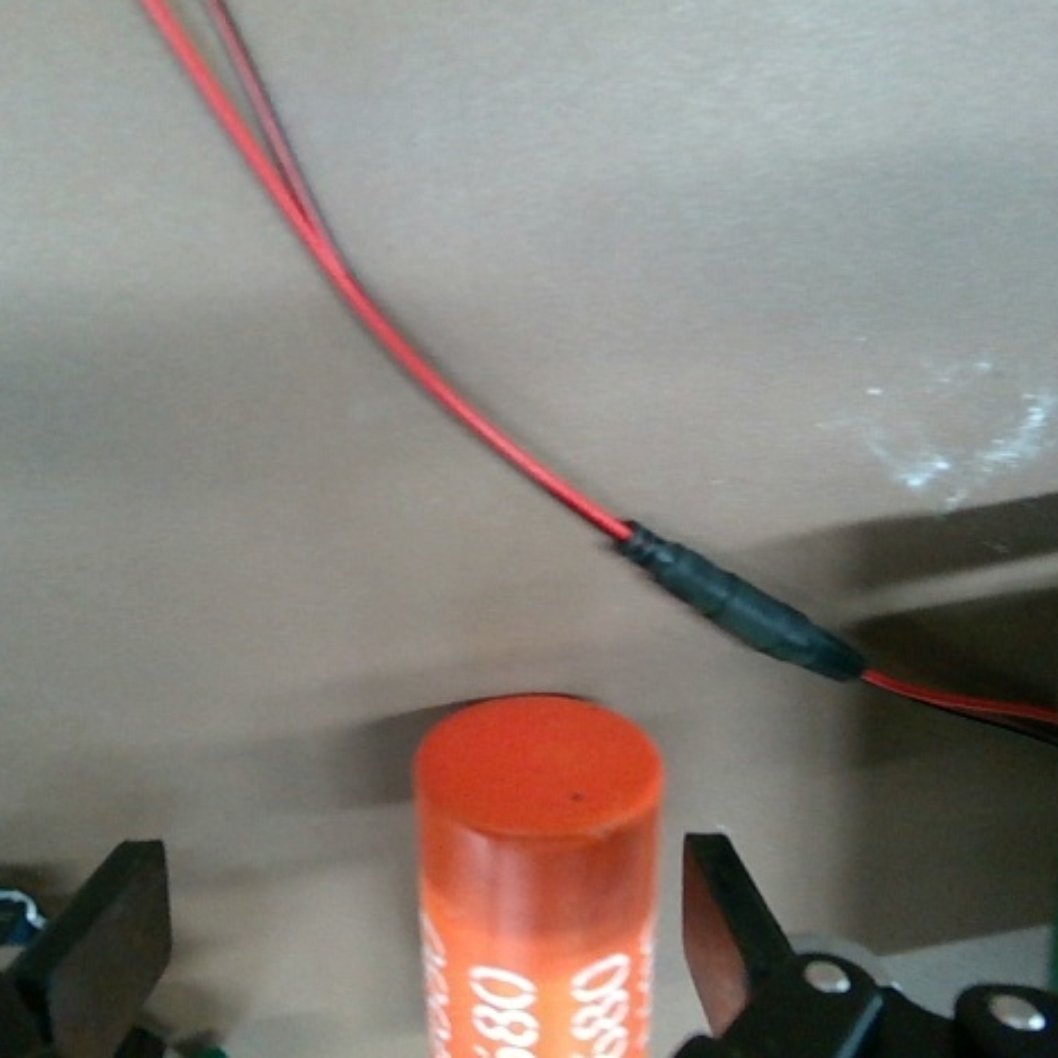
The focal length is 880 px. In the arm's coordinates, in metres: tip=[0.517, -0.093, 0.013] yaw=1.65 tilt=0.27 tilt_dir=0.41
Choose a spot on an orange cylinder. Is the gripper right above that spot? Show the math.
Orange cylinder: pixel (540, 786)
Where the gripper would land: (430, 857)
Error right in the picture ≈ 0.020 m
Error up in the picture ≈ 0.017 m
Picture right, in the arm's axes = (cos(yaw), sin(yaw)) = (cos(1.65), sin(1.65)) = (-0.079, 0.997)
Picture up, in the arm's axes = (-sin(yaw), cos(yaw)) = (-0.997, -0.079)
Move = error right * picture right + error up * picture up = 0.020 * (-0.079, 0.997) + 0.017 * (-0.997, -0.079) = (-0.019, 0.019) m
New position = tip + move = (0.517, -0.093) + (-0.019, 0.019) = (0.498, -0.074) m
Distance to move = sqrt((-0.019)^2 + 0.019^2) = 0.027 m
Lined up (within 0.02 m)? 0.027 >= 0.02, so no
